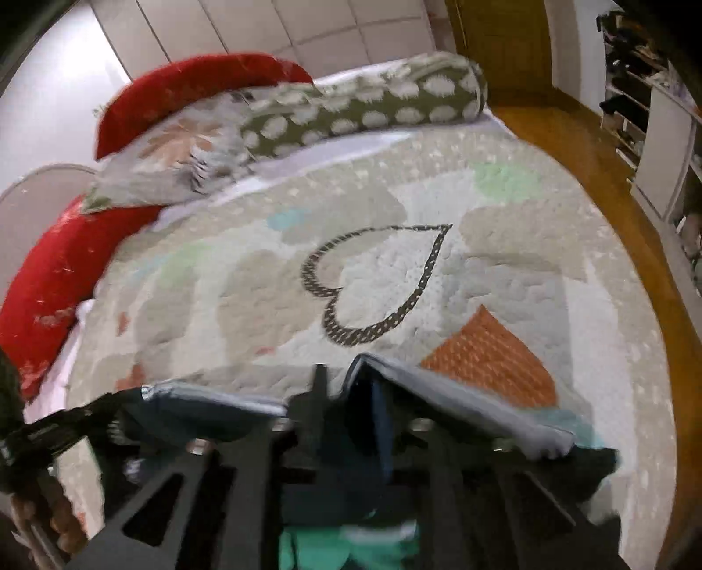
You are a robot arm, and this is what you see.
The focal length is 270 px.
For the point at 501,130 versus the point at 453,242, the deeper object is the point at 501,130.
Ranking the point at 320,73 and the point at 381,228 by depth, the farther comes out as the point at 320,73.
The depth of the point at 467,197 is 221 mm.
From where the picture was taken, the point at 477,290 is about 169 mm away.
